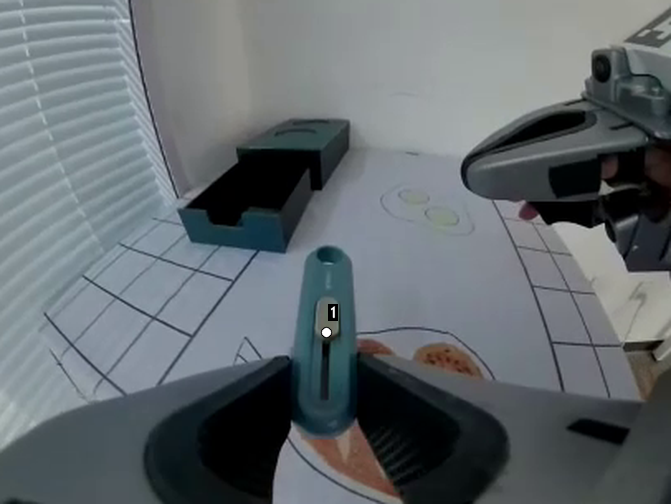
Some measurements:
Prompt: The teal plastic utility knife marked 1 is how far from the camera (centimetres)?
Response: 10.6 cm

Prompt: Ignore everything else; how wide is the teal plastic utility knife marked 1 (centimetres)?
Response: 2.7 cm

